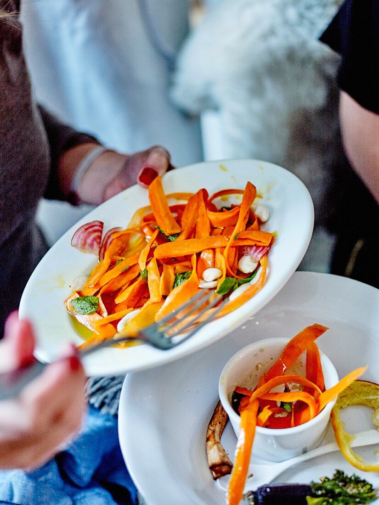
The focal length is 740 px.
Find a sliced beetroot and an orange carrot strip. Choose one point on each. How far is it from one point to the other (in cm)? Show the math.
Sliced beetroot: pixel (88, 237), depth: about 66.3 cm
Orange carrot strip: pixel (241, 218), depth: about 62.9 cm
Difference across the image: about 13.5 cm
Depth difference = 66.3 - 62.9 = 3.4 cm
Total distance = sqrt(difference across the image^2 + depth difference^2) = sqrt(13.5^2 + 3.4^2) = 13.9 cm
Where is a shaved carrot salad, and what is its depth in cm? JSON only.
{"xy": [171, 260], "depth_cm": 63.9}
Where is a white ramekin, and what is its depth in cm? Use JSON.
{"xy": [249, 378], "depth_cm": 59.2}
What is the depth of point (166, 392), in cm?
60.3
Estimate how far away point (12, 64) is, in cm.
70.1
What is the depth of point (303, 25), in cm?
84.5
